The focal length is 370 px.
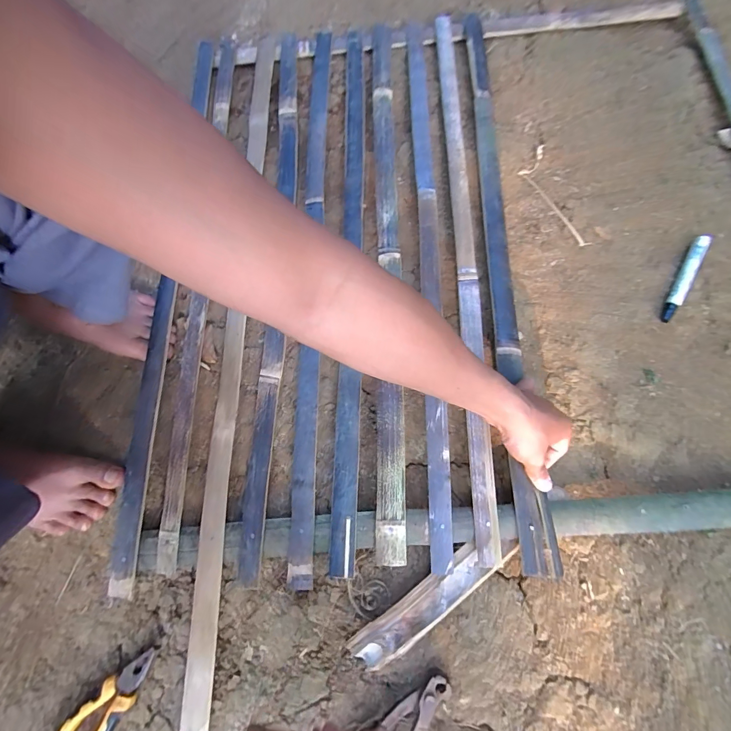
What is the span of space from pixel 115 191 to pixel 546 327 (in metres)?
0.521

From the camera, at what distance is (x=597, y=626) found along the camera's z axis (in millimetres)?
432

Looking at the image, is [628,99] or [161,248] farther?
[628,99]

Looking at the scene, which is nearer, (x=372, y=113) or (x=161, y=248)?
(x=161, y=248)

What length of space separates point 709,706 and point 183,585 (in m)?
0.610

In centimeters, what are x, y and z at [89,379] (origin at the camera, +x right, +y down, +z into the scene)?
(-41.1, 2.1, 55.5)

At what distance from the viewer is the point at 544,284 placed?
21.45 inches

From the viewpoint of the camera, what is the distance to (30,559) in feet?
1.620

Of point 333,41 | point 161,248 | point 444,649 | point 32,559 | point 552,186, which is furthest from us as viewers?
point 333,41

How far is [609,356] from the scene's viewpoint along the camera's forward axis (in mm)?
510

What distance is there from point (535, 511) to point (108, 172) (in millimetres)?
485

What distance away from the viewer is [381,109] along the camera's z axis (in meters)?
0.616

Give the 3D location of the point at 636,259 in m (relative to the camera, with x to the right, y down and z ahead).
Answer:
(0.394, -0.153, 0.540)

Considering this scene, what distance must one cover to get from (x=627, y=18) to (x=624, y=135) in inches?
10.94

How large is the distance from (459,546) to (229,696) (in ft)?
1.032

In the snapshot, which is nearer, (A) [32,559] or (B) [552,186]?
(A) [32,559]

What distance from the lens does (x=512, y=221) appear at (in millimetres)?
570

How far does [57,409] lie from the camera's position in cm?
54.8

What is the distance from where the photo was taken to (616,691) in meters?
0.412

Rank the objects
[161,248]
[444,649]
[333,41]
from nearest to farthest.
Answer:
[161,248] → [444,649] → [333,41]

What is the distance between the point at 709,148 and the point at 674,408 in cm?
42.2

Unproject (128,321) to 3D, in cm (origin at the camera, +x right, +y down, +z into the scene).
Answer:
(-34.4, -6.4, 54.1)

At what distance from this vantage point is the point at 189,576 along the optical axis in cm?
46.4
